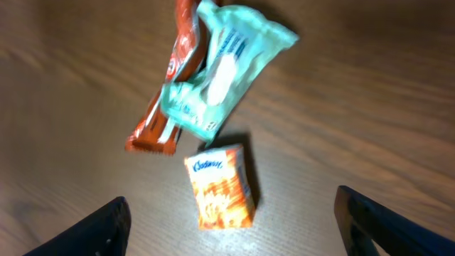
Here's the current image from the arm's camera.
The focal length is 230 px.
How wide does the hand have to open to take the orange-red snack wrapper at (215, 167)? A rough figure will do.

about 2 inches

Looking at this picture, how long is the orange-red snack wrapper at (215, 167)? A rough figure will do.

about 3 inches

